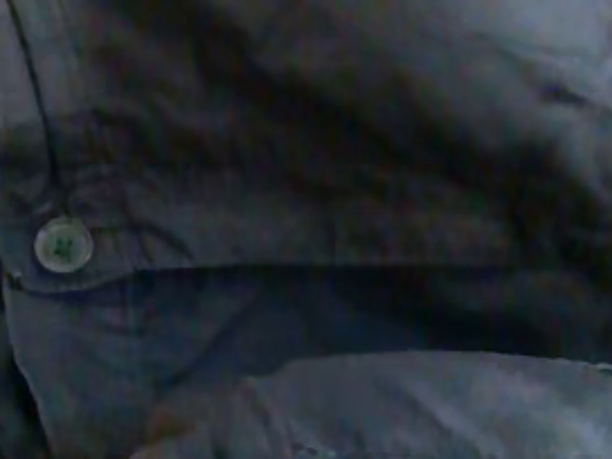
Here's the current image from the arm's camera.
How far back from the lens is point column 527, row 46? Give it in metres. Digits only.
0.288

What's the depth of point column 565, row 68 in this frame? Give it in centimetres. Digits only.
29.7

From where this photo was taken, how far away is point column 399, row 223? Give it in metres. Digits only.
0.289

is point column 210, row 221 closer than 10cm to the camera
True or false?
false

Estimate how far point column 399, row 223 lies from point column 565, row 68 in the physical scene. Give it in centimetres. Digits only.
8.5

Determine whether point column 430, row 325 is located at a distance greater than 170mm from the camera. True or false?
true

